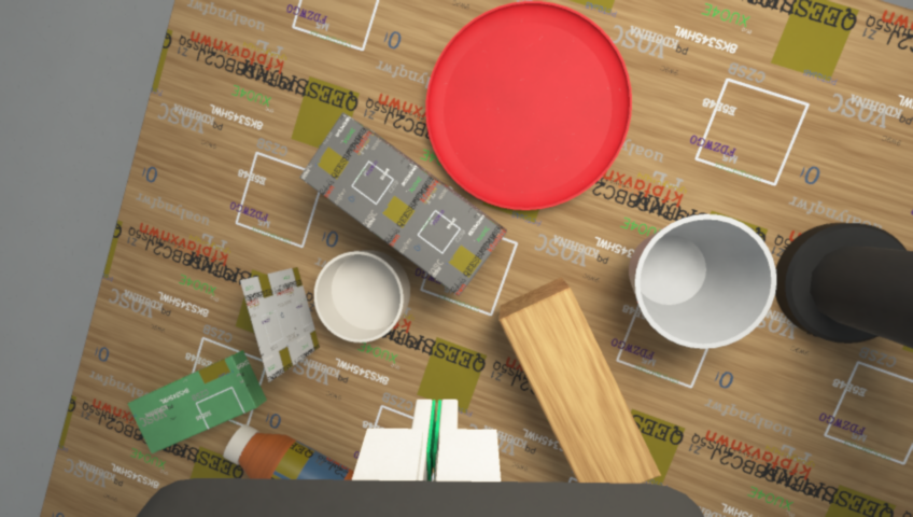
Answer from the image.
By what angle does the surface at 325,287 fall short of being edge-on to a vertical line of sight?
2 degrees
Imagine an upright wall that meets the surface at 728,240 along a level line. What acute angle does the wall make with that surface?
10 degrees
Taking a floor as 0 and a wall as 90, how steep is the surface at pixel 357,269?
0 degrees
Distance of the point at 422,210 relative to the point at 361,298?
124mm
